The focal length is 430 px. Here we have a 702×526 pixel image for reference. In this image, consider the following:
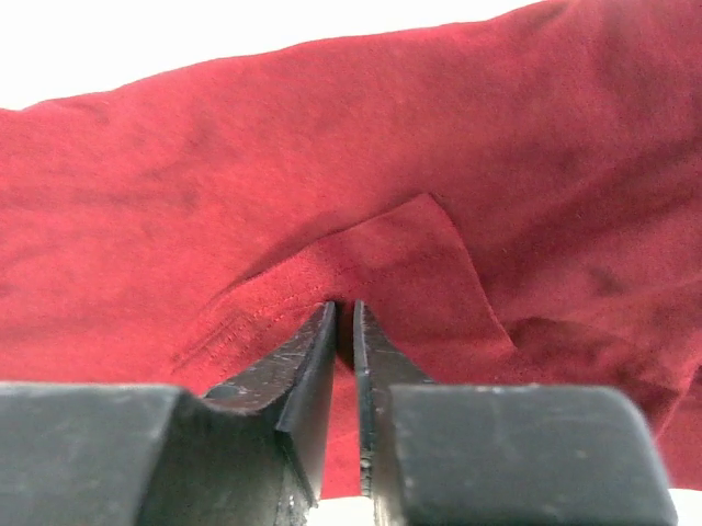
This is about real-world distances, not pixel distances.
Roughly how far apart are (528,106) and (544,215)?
36 mm

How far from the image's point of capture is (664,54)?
4.42 inches

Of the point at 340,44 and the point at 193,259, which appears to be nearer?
the point at 340,44

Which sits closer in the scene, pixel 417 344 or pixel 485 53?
pixel 485 53

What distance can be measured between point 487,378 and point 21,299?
0.187 m

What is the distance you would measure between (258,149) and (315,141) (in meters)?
0.019

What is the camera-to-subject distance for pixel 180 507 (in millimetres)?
43

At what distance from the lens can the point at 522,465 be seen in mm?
30

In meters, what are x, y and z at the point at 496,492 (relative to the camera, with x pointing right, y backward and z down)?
(0.009, -0.029, 0.016)

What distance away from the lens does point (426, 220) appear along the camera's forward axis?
0.142 meters

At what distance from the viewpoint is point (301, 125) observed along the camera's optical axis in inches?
5.09

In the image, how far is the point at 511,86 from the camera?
11.8cm

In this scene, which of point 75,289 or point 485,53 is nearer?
point 485,53

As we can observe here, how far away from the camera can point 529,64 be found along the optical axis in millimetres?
115

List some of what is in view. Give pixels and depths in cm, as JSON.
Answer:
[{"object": "maroon cloth", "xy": [373, 252], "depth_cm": 14.7}]

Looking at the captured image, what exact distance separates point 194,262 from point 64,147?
56mm

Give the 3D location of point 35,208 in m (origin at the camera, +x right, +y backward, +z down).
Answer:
(-0.118, -0.155, -0.019)

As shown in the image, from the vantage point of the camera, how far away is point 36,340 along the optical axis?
0.179m
